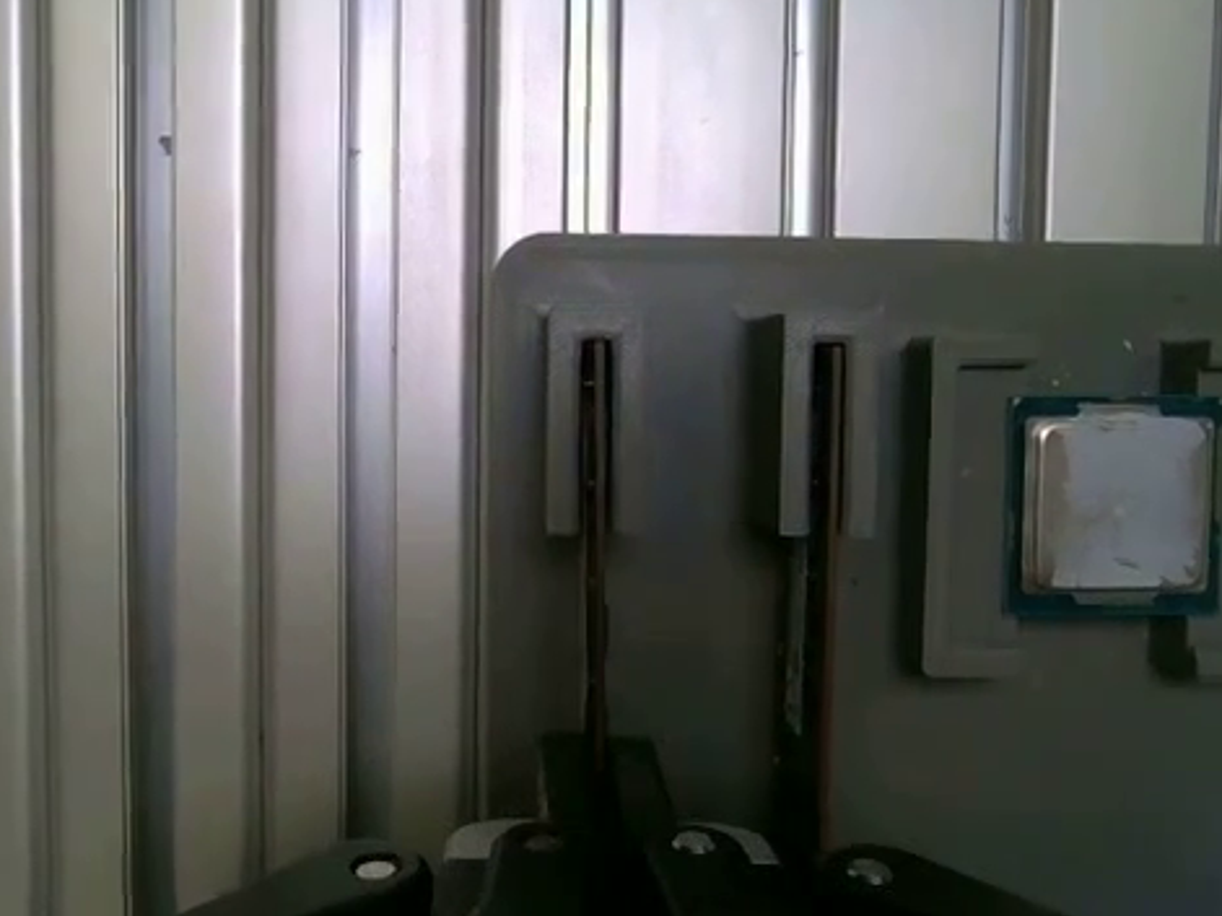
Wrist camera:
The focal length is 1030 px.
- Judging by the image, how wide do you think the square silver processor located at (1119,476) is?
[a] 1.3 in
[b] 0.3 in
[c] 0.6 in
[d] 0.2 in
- [a]
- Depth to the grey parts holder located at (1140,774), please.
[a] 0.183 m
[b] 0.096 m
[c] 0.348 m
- [a]
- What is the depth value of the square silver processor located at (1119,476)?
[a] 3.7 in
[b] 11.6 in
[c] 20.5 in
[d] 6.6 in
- [d]
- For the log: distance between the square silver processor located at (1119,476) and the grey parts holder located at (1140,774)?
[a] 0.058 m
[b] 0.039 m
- [a]
